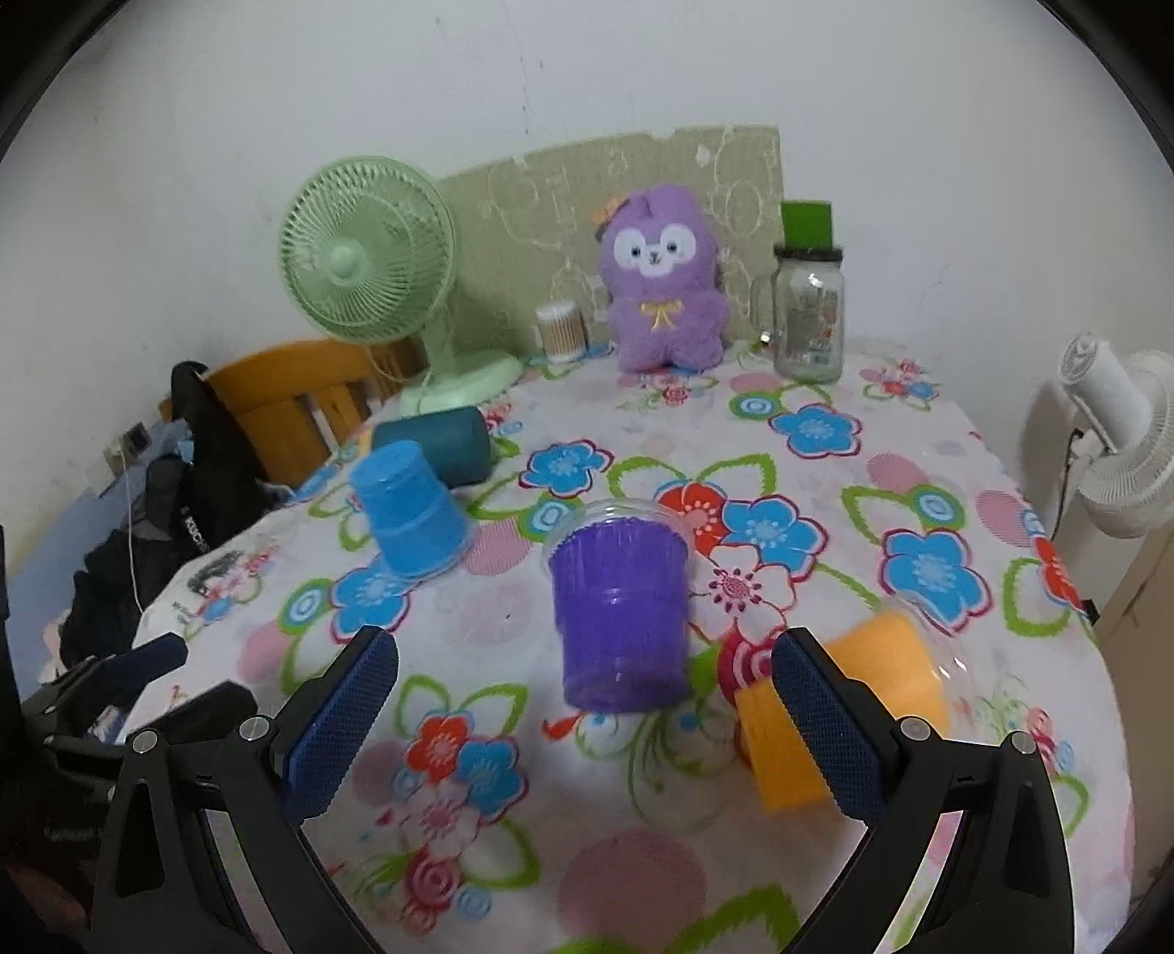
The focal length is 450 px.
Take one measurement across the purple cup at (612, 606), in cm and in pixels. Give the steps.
Actual size ≈ 6.1 cm
Edge pixels: (553, 606), (689, 607)
Apparent size = √((689 - 553)² + (607 - 606)²) = 136 px
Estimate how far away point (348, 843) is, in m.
0.15
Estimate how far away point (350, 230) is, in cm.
34.9
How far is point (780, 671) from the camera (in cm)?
10.3
